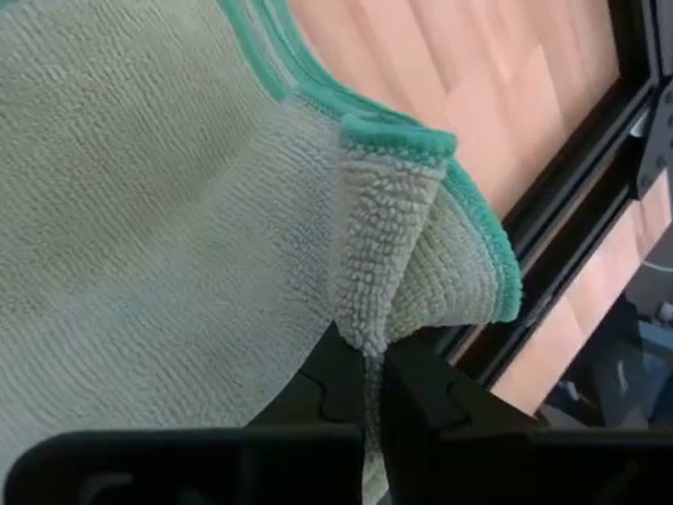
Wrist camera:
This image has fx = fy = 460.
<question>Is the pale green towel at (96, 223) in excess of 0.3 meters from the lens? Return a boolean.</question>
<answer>false</answer>
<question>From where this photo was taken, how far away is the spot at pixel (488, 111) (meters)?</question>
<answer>0.246</answer>
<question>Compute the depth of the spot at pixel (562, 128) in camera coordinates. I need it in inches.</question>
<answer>11.3</answer>
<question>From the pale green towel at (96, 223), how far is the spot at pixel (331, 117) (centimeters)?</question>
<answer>9.3</answer>
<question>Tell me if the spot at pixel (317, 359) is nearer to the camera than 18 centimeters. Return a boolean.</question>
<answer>true</answer>
